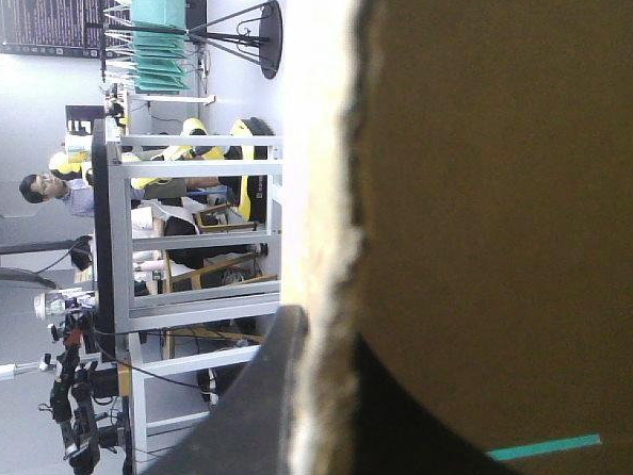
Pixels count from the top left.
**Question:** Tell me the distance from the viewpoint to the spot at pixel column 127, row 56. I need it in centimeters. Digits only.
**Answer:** 311

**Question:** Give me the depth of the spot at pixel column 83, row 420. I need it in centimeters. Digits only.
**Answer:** 202

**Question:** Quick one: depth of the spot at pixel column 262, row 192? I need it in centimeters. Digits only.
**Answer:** 326

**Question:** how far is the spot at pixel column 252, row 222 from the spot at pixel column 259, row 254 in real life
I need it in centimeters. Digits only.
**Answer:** 22

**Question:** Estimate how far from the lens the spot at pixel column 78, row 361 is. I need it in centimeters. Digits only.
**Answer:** 196

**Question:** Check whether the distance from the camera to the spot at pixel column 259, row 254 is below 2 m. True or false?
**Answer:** false

